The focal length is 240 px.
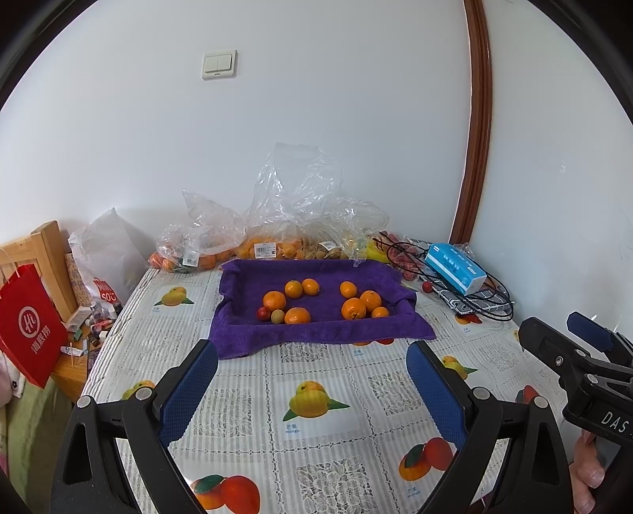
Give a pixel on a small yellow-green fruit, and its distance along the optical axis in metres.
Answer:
(277, 315), 0.402 metres

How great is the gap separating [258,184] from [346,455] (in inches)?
19.23

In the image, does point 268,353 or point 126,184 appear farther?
point 126,184

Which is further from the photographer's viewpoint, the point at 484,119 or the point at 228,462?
the point at 484,119

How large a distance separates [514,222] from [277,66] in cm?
78.6

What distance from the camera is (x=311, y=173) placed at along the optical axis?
1.670 ft

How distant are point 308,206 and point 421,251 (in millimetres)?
383

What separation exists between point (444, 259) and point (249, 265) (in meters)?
0.472

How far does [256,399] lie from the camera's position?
285 millimetres

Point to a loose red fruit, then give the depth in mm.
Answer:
[427, 286], 530 mm

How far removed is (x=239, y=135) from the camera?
53.3cm

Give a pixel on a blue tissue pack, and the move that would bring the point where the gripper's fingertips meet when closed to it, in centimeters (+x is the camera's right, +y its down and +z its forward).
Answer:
[454, 269], offset (34.9, -4.7, 39.2)

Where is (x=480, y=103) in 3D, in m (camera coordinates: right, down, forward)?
(0.549, -0.559, 0.499)

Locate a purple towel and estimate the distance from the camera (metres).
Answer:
[317,328], 0.372 metres

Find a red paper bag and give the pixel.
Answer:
[30, 328]

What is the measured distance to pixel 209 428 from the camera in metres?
0.236

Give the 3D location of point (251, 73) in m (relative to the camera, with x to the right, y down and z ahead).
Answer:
(-0.154, -0.510, 0.445)

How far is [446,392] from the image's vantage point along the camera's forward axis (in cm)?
7.2

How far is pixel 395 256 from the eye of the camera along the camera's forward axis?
60.7cm

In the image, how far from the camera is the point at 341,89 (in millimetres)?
503

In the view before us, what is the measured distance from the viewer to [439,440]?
231 millimetres

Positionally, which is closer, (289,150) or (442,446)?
(442,446)
